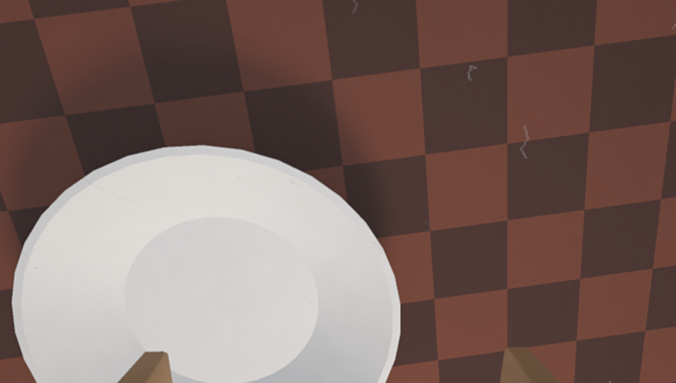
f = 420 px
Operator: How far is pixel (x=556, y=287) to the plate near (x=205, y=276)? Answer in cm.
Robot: About 15.2 centimeters apart.
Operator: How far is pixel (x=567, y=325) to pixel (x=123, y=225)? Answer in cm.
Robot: About 19.5 centimeters apart.
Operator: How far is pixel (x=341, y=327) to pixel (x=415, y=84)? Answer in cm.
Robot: About 10.2 centimeters apart.
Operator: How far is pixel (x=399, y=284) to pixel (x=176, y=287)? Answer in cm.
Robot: About 9.3 centimeters apart.
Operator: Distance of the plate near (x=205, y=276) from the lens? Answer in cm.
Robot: It's 17.0 centimeters away.
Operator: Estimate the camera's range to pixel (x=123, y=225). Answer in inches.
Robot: Somewhere near 6.1 inches.
